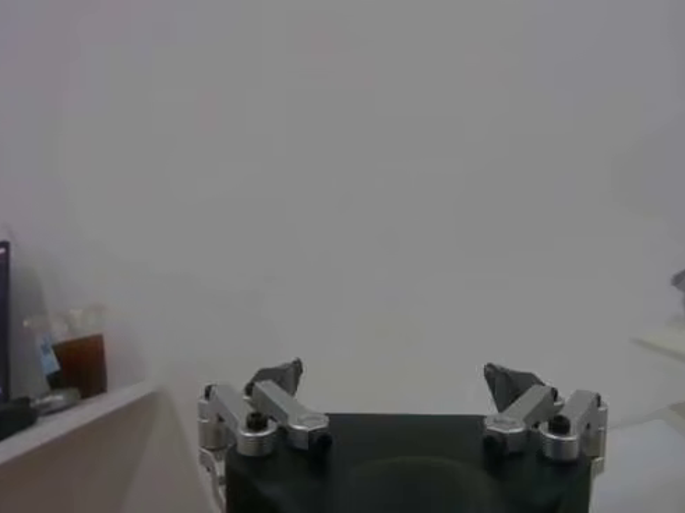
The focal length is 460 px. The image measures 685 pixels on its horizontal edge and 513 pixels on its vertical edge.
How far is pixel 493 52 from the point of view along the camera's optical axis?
598 millimetres

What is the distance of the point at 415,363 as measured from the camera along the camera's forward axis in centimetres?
63.2

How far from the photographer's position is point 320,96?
63.5 cm

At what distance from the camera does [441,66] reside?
60.9cm

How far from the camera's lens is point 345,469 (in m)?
0.14

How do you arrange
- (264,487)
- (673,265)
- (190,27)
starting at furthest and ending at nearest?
(190,27)
(673,265)
(264,487)

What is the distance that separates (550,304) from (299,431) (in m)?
0.54

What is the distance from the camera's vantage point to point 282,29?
25.16 inches

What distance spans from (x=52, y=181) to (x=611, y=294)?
81.0 cm

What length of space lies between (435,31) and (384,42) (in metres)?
0.07

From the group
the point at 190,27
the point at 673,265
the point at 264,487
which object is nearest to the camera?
the point at 264,487

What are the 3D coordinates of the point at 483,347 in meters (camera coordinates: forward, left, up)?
(0.617, -0.194, -0.126)

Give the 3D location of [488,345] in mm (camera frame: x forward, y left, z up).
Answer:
(616, -202, -122)

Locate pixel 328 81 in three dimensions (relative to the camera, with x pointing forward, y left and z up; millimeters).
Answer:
(632, 18, 240)

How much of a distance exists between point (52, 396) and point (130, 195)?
281 mm

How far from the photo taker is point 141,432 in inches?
27.52

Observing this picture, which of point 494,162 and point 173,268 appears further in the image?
point 173,268

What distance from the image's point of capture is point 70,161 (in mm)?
696

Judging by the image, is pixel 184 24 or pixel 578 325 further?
pixel 184 24

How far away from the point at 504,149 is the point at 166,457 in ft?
2.15

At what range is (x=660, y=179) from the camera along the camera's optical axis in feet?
1.89

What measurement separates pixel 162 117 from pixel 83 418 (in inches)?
16.02
